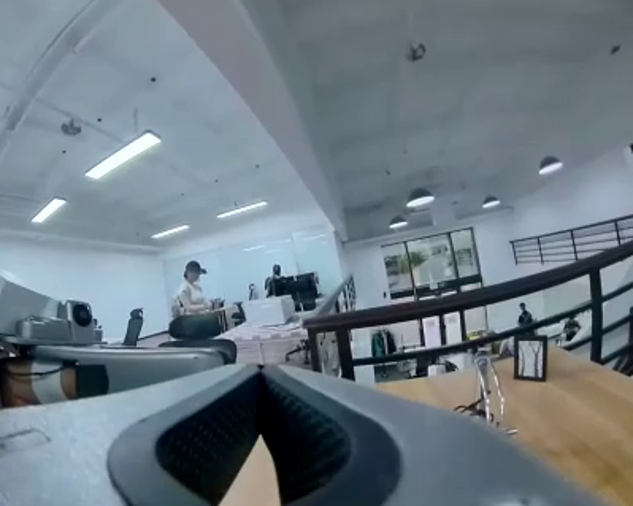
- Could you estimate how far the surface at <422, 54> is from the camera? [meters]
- 1.691 m.
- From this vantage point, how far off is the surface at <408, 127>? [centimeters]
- 417.6 cm.
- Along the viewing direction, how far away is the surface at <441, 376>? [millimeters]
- 864 mm.
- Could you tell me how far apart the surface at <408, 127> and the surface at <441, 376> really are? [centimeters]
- 452.2 cm.
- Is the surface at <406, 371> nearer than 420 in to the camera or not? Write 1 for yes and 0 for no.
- 1
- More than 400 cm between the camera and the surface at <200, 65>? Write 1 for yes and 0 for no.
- 0
